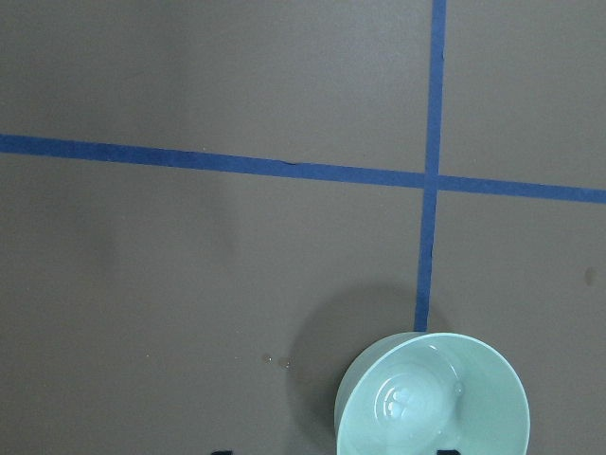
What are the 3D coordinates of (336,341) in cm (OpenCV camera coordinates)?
(2.2, 7.3, 28.4)

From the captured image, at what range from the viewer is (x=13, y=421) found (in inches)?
9.80

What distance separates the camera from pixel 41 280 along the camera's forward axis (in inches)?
9.81

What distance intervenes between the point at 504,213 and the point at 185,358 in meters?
0.232

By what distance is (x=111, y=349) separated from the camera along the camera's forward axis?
0.846 ft

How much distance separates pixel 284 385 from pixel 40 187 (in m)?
0.186

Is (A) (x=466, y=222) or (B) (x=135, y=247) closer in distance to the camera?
(B) (x=135, y=247)

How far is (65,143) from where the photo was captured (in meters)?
0.248

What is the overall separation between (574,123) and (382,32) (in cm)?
15.4

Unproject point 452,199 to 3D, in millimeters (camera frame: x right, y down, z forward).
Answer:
(100, -20, 296)

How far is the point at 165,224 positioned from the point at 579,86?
300 millimetres

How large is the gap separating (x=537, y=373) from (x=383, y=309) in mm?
128

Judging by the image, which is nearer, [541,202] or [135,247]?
[135,247]

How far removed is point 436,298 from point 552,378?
11.2 cm

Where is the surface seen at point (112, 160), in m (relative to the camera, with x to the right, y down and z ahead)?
(-0.110, -0.040, 0.253)

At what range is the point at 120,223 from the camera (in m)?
0.256

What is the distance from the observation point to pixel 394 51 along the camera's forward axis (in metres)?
0.283

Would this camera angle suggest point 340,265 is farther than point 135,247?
Yes

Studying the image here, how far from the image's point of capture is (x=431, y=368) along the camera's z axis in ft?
0.962

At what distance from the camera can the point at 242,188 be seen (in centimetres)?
26.8

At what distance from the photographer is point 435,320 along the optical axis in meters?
0.297
